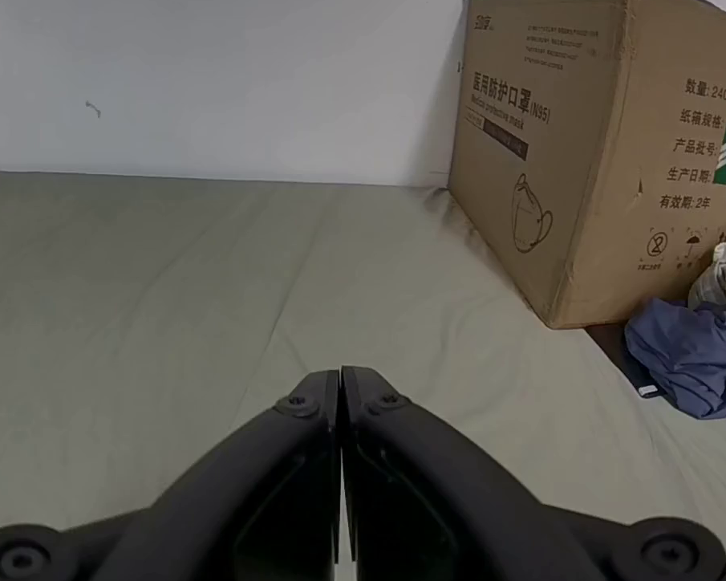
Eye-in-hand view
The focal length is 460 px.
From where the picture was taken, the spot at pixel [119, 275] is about 65.6 centimetres away.
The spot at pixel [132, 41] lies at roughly 87.2 centimetres from the camera.
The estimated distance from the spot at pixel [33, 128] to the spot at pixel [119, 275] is 69.1 centimetres.
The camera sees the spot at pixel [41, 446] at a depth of 38.0 centimetres.
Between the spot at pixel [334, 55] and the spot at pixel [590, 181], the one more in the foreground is the spot at pixel [590, 181].
